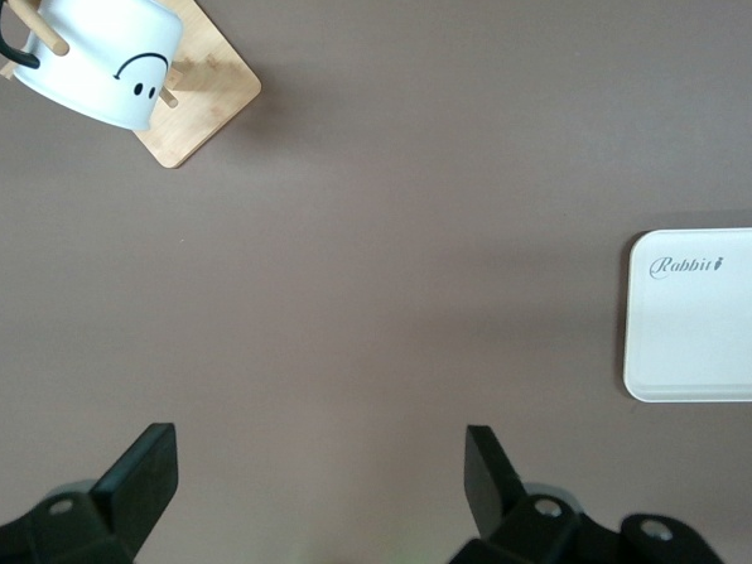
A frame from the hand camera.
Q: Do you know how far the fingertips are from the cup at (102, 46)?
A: Distance from the fingertips to the cup at (102, 46): 30.6 centimeters.
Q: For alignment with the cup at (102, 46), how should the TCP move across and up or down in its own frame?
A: Shift 15.7 centimeters left and 19.5 centimeters up.
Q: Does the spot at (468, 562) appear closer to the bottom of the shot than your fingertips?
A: Yes.
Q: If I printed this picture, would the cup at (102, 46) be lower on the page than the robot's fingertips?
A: No.
